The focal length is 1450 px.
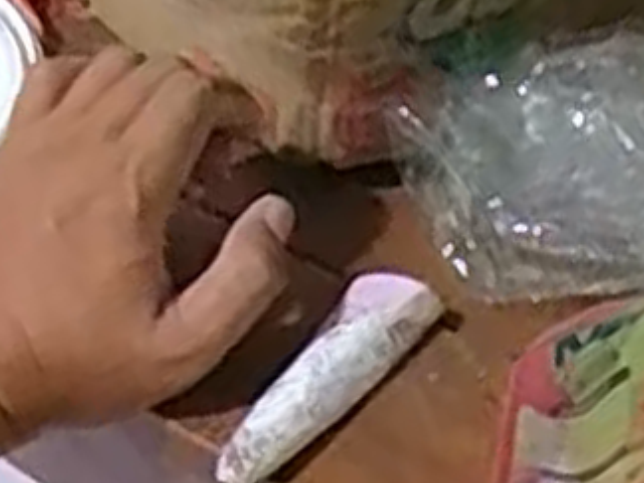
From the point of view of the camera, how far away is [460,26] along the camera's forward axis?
1.686 ft

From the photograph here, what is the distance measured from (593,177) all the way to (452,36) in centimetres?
11.2

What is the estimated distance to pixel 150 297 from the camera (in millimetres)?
444

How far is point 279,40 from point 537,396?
203 millimetres

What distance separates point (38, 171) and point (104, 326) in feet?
0.200

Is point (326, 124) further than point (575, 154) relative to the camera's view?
Yes

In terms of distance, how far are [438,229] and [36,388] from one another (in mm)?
158

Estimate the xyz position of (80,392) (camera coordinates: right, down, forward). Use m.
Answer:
(-0.075, 0.047, 0.448)

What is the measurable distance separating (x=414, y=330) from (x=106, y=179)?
115mm

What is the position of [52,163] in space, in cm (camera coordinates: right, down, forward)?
(-8.7, -2.5, 46.8)

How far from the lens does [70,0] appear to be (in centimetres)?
62.4

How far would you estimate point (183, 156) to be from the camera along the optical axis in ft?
1.502

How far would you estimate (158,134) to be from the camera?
0.457 metres

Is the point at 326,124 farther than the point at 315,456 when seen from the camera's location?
Yes

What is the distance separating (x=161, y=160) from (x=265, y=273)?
4.9 cm

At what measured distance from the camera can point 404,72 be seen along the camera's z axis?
51.6 cm

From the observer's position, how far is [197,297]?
45.5cm

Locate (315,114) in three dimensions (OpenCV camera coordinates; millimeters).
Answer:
(-3, -46, 520)

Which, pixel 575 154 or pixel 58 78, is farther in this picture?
pixel 58 78

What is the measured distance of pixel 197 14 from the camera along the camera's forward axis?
55.4 centimetres

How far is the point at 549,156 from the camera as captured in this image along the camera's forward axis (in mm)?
427
